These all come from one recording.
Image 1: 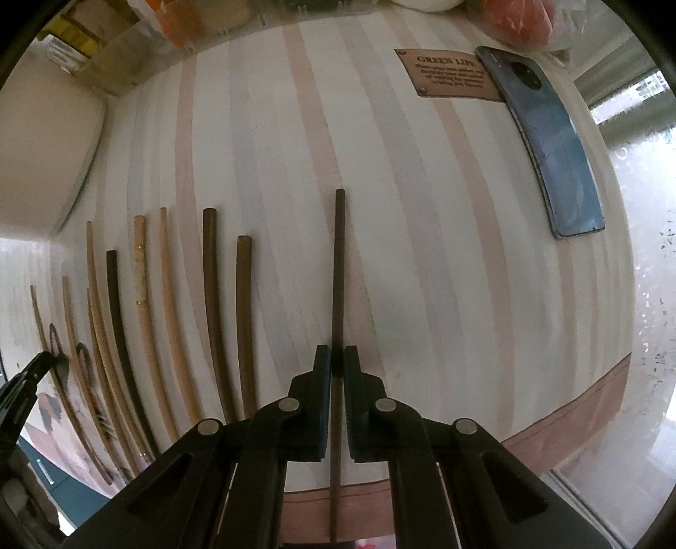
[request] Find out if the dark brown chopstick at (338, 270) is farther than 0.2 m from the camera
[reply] no
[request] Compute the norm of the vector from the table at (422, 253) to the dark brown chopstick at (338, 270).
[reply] 0.041 m
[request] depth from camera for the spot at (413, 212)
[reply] 0.119 m
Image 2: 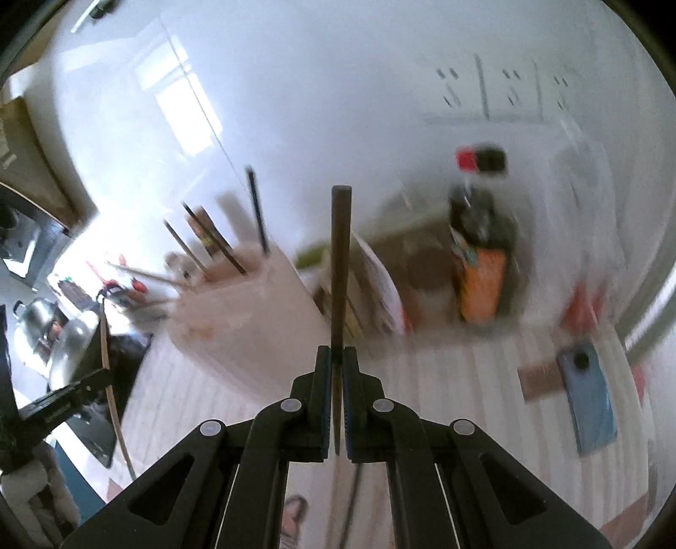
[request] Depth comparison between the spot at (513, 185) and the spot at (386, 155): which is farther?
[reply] the spot at (386, 155)
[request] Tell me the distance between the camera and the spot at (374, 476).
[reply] 0.243 m
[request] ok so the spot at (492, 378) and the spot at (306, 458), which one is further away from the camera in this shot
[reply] the spot at (492, 378)
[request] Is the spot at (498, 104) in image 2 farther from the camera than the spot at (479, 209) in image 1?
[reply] yes
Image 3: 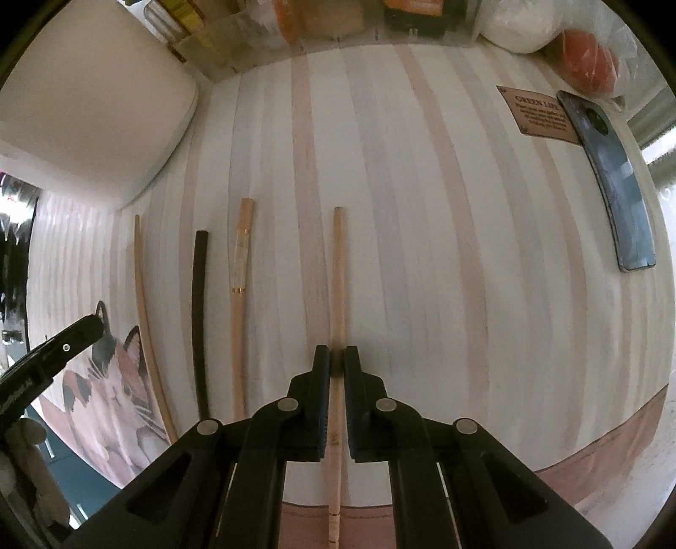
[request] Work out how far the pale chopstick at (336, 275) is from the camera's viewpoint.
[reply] 0.129 m
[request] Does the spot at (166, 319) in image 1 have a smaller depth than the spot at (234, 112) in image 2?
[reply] yes
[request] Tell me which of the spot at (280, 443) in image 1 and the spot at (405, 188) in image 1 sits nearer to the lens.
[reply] the spot at (280, 443) in image 1
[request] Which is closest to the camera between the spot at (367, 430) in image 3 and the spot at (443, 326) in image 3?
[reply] the spot at (367, 430) in image 3
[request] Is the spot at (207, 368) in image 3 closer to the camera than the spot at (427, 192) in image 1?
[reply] no
